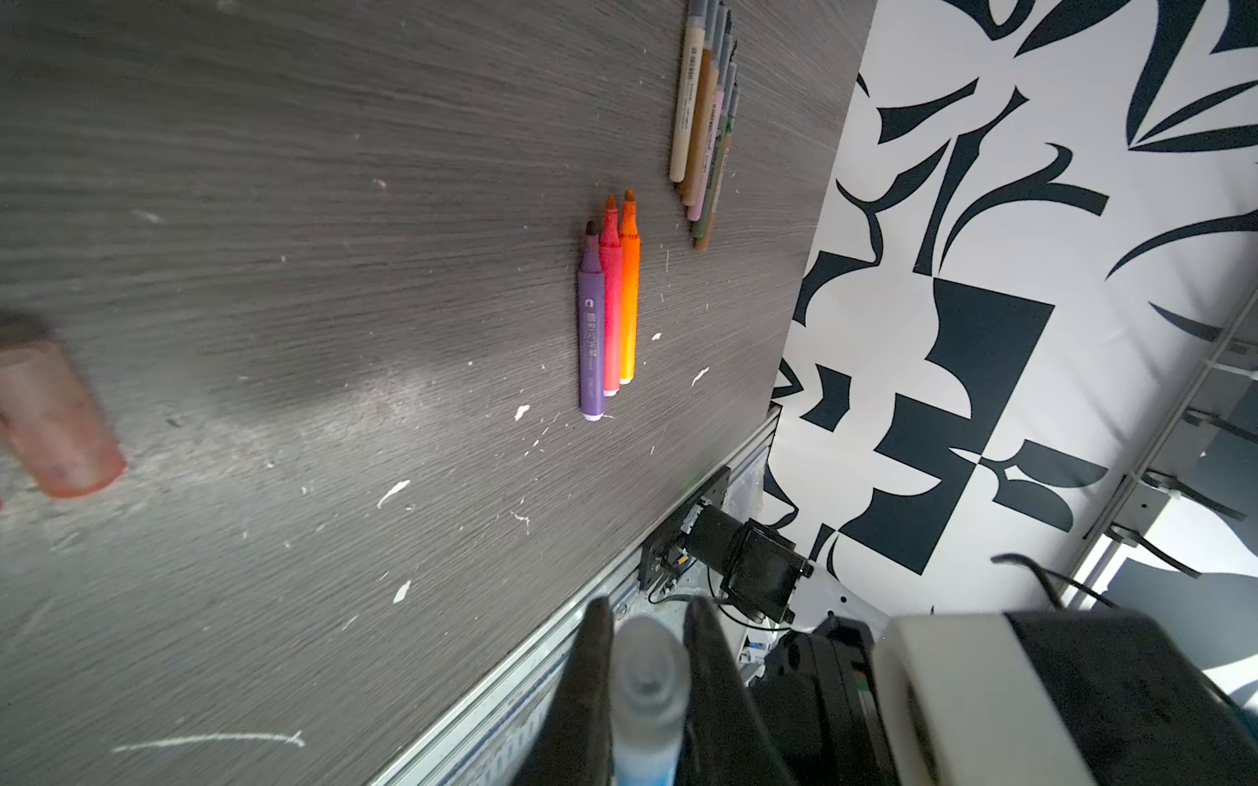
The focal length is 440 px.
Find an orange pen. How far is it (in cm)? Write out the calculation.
Pixel: (631, 243)
Endpoints: (629, 381), (630, 189)
Apparent size = sqrt((630 - 629)^2 + (381 - 189)^2) = 192 px
Actual size: about 11.7 cm
Distance = focal length * actual size / apparent size = 440 * 11.7 / 192 = 26.8 cm
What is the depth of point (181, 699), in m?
0.160
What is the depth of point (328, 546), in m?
0.187
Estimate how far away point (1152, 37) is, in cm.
44.9
